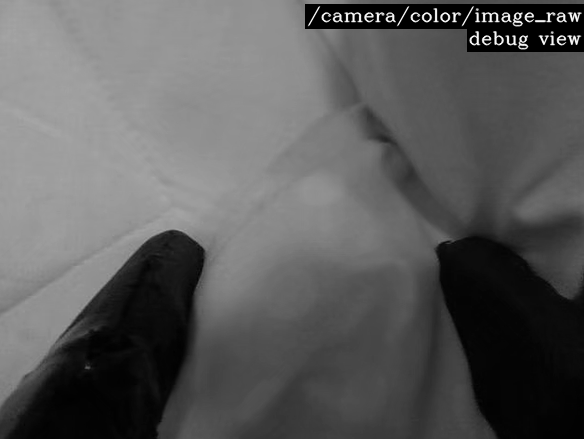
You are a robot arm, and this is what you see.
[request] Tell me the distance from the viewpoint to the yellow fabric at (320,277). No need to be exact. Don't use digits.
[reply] eight centimetres
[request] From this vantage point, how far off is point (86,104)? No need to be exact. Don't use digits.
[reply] ten centimetres
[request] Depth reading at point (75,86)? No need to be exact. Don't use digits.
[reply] ten centimetres
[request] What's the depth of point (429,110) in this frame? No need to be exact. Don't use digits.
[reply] eight centimetres
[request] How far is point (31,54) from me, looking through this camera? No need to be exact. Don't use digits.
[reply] ten centimetres
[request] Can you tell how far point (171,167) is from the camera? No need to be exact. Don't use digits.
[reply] ten centimetres
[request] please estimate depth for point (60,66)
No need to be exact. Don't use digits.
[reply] ten centimetres
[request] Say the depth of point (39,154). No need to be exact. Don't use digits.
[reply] ten centimetres
